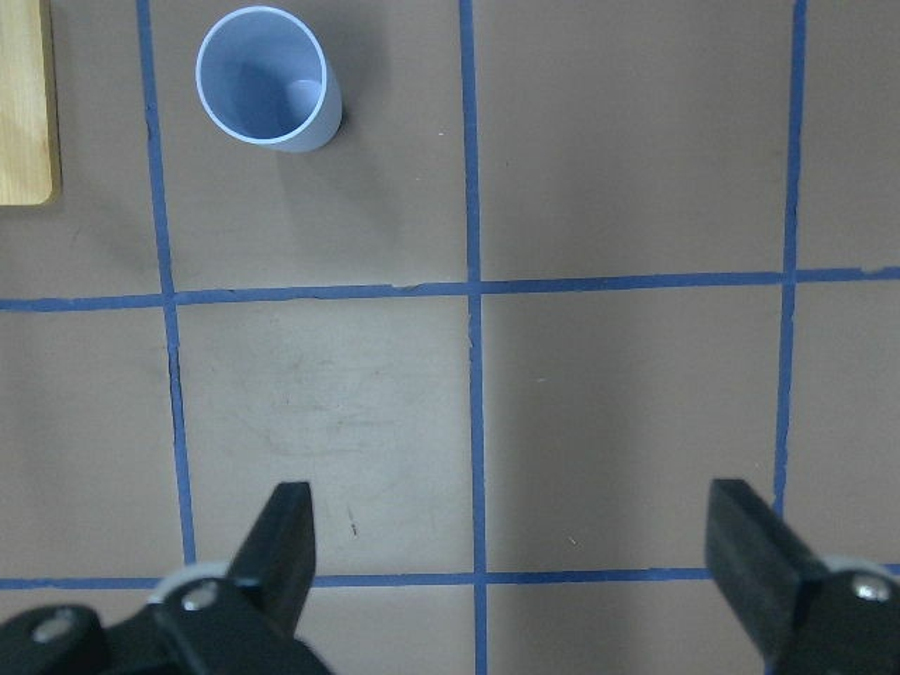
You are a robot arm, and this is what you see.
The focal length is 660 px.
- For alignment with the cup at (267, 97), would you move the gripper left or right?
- Left.
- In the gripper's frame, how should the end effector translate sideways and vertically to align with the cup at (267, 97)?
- 0.160m left / 0.142m up.
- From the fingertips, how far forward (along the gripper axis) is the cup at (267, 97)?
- About 0.351m.
